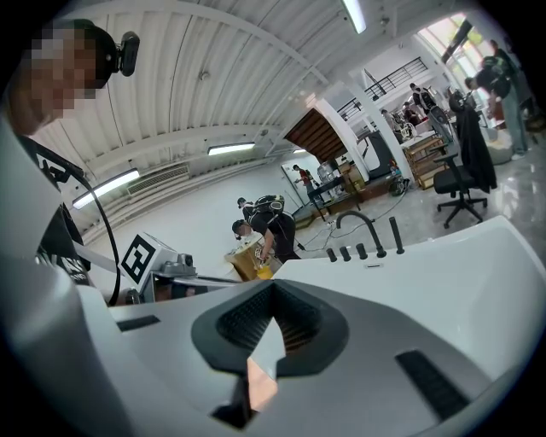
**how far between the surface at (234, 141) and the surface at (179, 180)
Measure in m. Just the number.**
1.400

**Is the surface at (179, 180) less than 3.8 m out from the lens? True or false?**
True

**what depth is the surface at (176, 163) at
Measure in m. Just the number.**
1.822

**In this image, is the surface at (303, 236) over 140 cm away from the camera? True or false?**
True

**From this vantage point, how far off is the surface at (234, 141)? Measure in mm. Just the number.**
2571

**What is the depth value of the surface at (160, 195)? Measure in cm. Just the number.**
198.5

